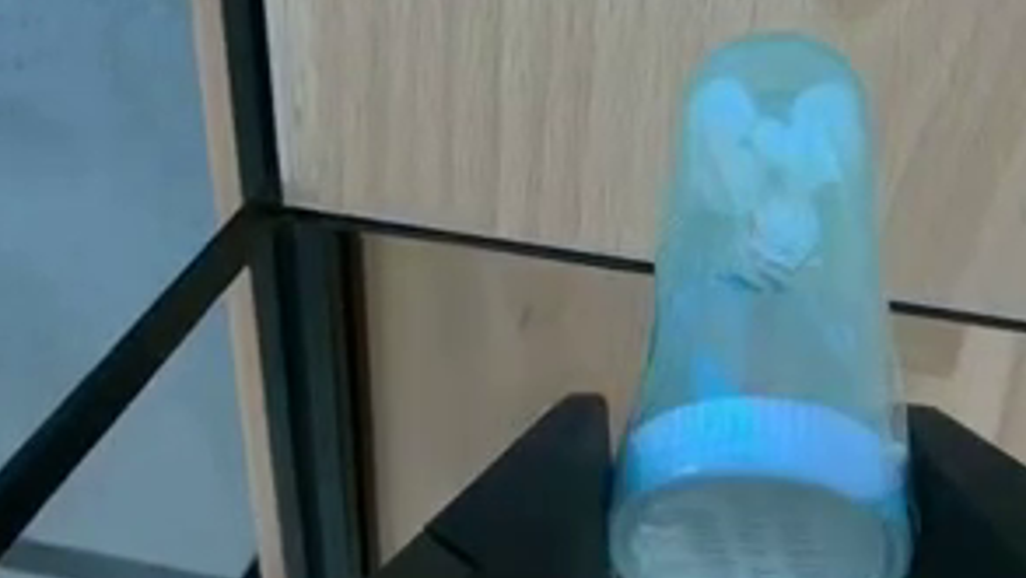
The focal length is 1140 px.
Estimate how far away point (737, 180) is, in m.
0.109
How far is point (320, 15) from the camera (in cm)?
19.2
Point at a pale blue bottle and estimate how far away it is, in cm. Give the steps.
Position in the image: (754, 324)
Edge pixels: (649, 334), (887, 334)
Size in the image = 887 − 649 = 238 px
Real size ≈ 2.0 cm
Depth = focal length × real size ÷ size in the image = 1140 × 2.0 ÷ 238 = 9.6 cm
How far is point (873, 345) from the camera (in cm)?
9.5
